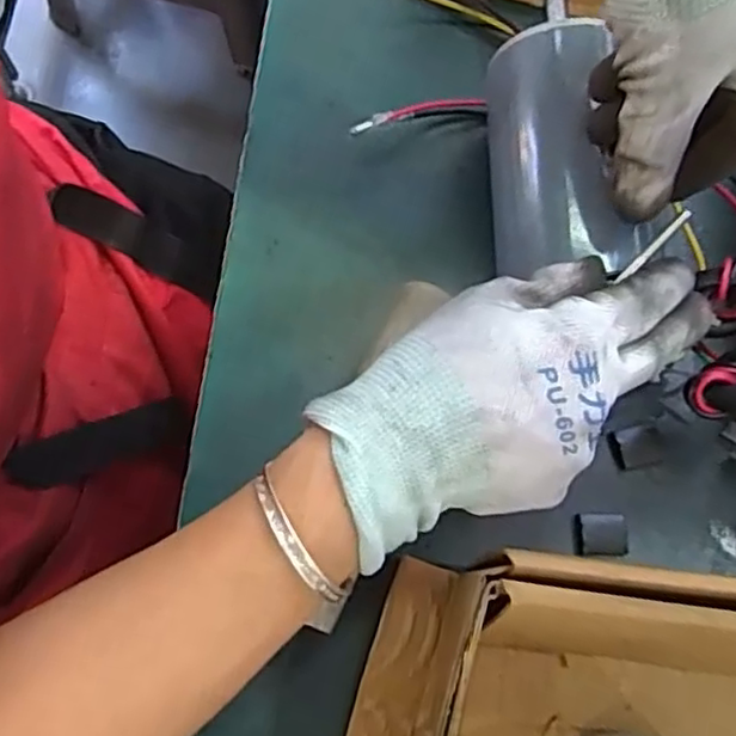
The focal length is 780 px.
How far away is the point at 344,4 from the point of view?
432mm

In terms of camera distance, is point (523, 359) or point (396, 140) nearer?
point (523, 359)

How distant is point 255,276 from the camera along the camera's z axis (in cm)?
39.0

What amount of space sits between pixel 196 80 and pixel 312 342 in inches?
39.69

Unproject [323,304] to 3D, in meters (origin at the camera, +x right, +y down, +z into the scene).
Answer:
(-0.022, -0.032, 0.390)

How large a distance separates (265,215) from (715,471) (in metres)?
0.258

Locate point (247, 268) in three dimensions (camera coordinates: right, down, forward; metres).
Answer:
(-0.060, -0.050, 0.391)

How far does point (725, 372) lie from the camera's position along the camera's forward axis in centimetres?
34.5

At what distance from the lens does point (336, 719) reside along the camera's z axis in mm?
336

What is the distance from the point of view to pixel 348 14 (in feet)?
1.414

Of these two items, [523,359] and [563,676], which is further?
[563,676]

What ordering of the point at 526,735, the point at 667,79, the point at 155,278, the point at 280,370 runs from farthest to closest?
the point at 155,278
the point at 280,370
the point at 526,735
the point at 667,79

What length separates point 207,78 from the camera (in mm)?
1248

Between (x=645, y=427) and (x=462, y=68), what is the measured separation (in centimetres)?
21.6

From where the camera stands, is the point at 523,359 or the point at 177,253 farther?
the point at 177,253

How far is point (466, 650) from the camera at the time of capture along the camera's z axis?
0.865ft

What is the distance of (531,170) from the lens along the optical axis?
1.343ft

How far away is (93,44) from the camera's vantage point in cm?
123.6

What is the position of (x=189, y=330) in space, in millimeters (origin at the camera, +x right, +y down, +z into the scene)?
(-106, -22, 461)

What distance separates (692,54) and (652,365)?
110mm

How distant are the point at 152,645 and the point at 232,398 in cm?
14.3

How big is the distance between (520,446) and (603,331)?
4.9 cm

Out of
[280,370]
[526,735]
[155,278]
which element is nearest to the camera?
[526,735]
